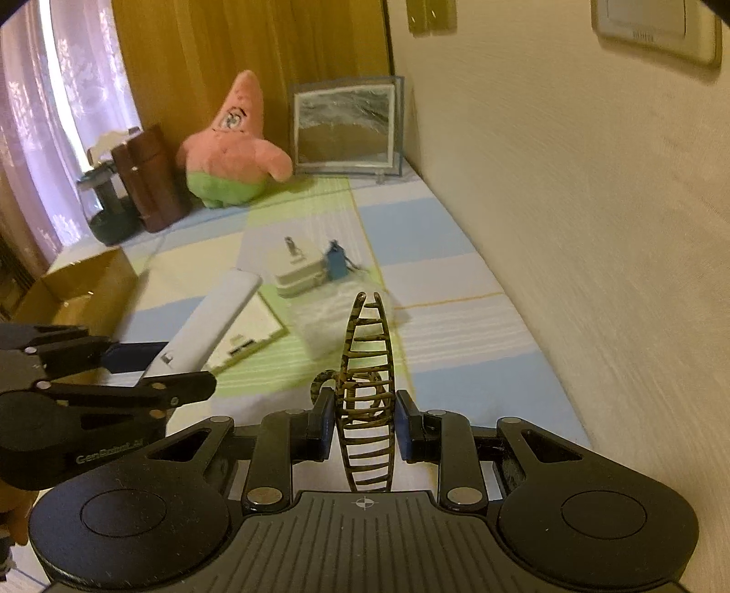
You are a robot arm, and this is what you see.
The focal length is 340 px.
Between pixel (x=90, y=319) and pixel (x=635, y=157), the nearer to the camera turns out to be pixel (x=635, y=157).
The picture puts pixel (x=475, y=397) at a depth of 24 cm.
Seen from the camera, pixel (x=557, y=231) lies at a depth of 22 cm.
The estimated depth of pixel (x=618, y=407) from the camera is 17 cm.
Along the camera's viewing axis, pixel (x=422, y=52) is 36 cm out.
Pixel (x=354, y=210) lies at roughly 47 cm from the camera.
